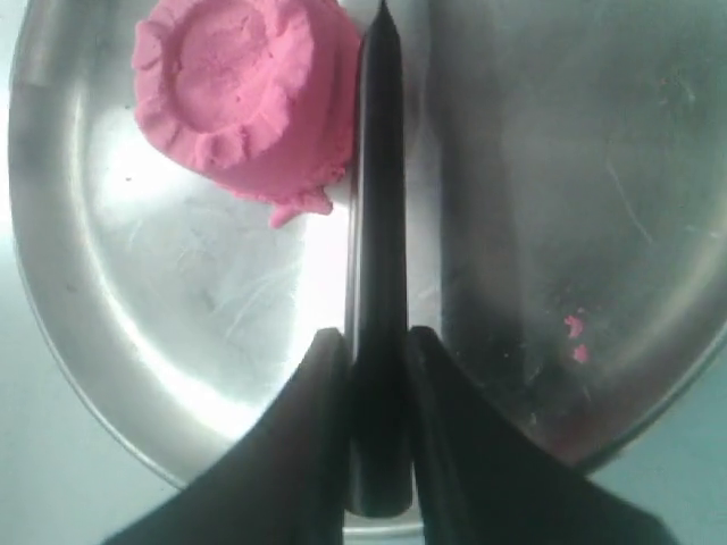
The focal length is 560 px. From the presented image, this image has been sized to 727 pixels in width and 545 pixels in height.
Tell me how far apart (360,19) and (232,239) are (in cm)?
8.0

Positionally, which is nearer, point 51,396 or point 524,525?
point 524,525

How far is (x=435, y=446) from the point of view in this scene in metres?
0.078

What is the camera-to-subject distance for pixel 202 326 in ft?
0.614

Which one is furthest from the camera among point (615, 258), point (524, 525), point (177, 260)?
point (177, 260)

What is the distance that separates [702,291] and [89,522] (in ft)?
0.697

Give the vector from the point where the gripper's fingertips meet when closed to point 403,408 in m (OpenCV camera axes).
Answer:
(0.007, -0.007, -0.033)

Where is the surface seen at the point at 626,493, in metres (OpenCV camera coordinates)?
(0.066, 0.061, 0.142)

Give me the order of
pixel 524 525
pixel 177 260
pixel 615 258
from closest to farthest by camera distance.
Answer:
pixel 524 525 → pixel 615 258 → pixel 177 260

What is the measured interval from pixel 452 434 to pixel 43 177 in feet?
0.644

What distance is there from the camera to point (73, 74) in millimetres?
214

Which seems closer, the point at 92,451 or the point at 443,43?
the point at 443,43

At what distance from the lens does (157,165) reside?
19.9 cm

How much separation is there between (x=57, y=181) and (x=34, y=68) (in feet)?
0.147

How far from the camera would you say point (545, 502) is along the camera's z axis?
65 mm

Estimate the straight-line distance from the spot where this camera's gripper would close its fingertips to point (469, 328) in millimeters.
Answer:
45

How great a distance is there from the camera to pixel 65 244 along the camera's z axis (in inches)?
8.20

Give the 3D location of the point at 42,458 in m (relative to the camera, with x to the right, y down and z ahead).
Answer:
(-0.122, 0.080, 0.216)

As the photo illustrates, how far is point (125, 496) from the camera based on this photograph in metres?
0.200

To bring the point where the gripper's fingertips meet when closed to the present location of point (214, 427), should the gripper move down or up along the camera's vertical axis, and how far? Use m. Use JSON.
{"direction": "down", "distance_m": 0.025}

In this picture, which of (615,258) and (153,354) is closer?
(615,258)

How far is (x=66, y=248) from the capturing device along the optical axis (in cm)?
20.8

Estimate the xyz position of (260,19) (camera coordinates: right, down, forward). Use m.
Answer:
(-0.026, -0.058, 0.143)

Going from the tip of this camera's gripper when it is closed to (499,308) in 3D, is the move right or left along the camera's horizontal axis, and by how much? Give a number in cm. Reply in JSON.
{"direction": "right", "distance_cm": 3.7}

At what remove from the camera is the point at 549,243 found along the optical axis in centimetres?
14.7

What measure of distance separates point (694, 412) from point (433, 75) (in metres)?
0.111
